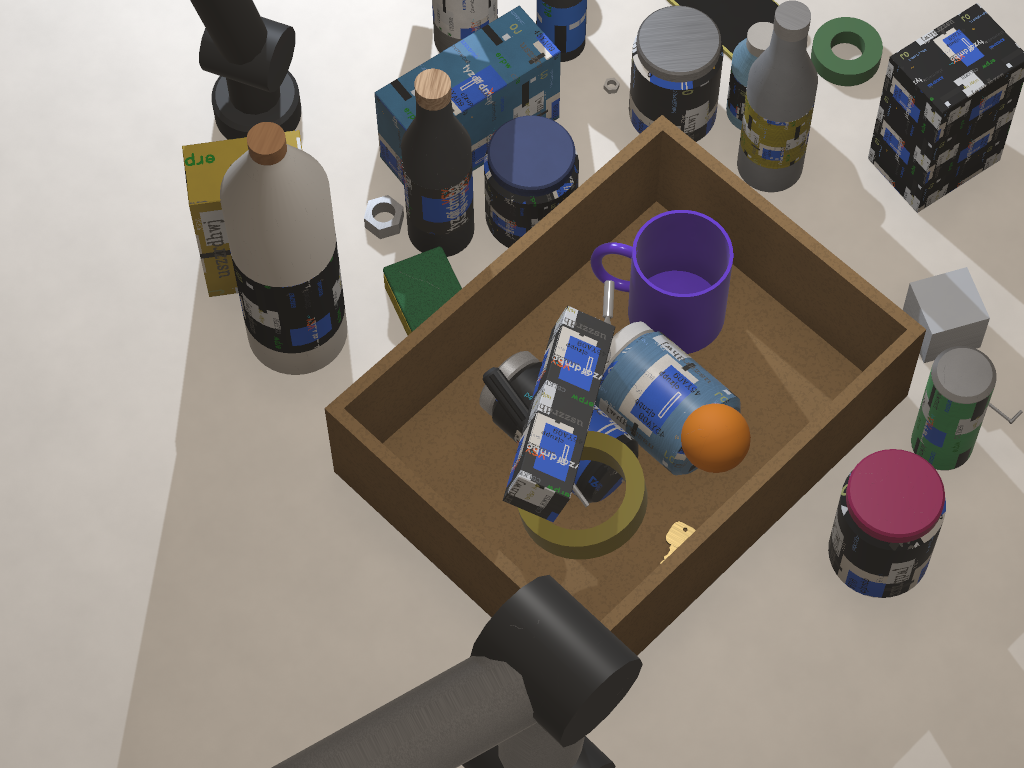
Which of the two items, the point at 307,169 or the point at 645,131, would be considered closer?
the point at 307,169

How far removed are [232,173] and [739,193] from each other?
441 mm

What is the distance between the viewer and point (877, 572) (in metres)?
2.118

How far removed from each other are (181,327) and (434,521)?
338 mm

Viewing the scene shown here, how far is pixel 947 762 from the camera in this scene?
210.2 cm

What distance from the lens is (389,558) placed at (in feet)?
7.176

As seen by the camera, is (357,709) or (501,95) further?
(501,95)

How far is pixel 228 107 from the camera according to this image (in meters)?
2.355

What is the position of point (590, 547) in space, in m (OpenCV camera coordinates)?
(0.063, 0.131, 2.088)

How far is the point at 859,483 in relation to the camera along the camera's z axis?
2081mm

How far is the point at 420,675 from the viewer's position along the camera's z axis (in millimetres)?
2139

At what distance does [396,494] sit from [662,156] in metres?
0.395

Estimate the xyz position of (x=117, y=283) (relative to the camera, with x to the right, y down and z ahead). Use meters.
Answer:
(-0.350, -0.089, 2.311)

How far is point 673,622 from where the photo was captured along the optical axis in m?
2.159

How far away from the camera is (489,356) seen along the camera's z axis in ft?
7.454

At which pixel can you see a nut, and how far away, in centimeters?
(381, 207), 233.6 centimeters

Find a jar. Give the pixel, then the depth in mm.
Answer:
[656,392], 2163 mm

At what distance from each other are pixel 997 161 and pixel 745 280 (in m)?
0.265
